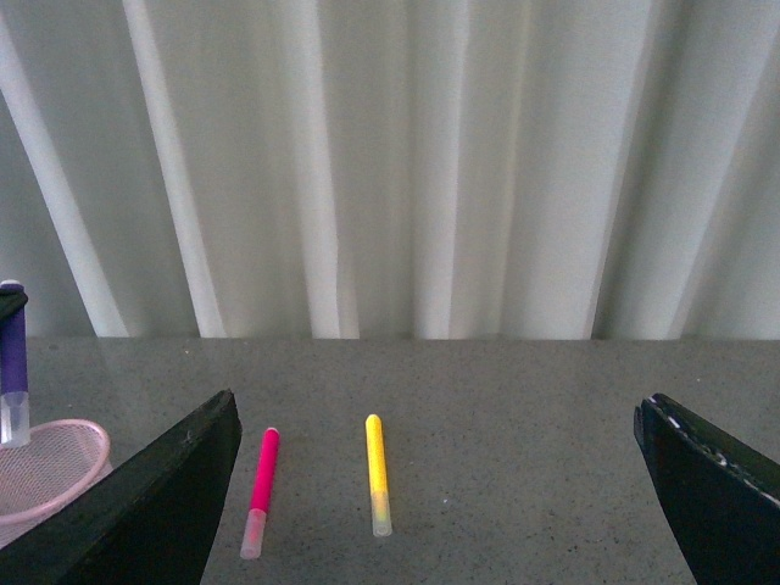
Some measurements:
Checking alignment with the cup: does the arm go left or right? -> left
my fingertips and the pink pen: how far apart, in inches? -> 15.0
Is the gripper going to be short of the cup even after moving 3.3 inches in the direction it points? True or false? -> true
